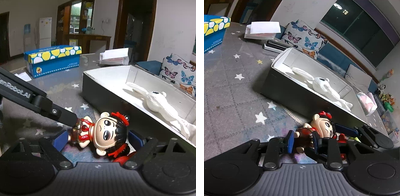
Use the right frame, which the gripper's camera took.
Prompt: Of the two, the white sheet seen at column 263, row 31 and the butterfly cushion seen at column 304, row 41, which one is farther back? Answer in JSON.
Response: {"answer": "butterfly cushion"}

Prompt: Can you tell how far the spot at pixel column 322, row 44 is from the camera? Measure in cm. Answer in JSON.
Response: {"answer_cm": 162}

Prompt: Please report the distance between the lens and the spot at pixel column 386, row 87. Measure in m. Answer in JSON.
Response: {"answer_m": 2.11}

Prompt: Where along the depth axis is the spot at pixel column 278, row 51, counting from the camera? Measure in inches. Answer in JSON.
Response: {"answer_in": 17}

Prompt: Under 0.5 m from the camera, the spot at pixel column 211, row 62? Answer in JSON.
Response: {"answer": true}

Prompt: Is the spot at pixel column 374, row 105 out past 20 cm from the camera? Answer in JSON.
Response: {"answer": true}

